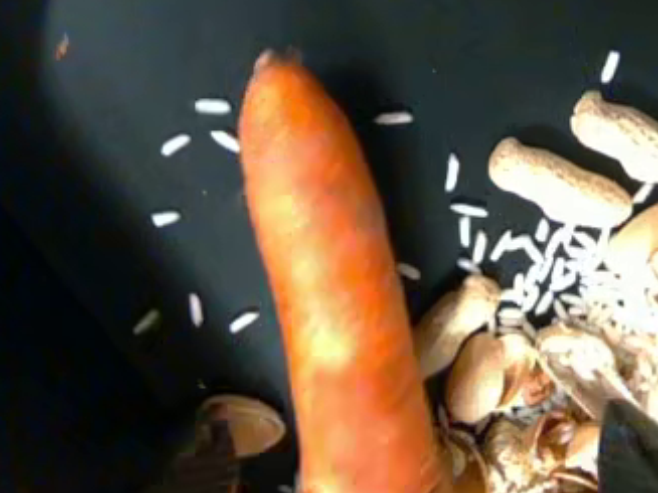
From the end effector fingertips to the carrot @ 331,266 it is 1.2 inches.
